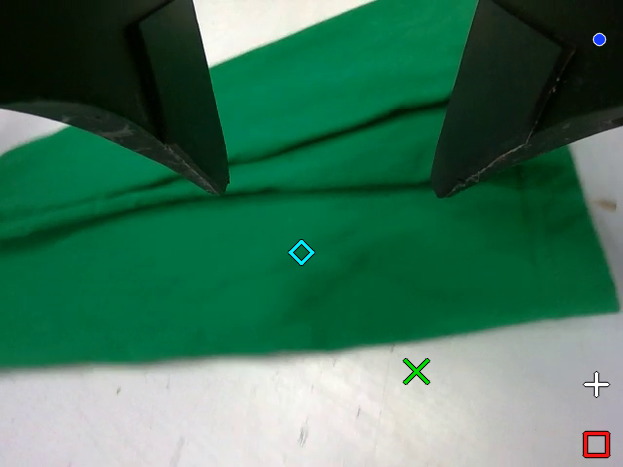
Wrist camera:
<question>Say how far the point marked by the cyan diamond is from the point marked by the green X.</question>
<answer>Roughly 0.079 metres</answer>
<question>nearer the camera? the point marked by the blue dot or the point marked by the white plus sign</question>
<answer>The point marked by the blue dot</answer>
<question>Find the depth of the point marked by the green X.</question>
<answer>Roughly 0.150 metres</answer>
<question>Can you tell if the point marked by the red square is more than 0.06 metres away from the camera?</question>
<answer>Yes</answer>
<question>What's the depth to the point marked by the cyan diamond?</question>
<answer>Roughly 0.195 metres</answer>
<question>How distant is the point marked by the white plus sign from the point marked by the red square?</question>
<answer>Roughly 0.018 metres</answer>
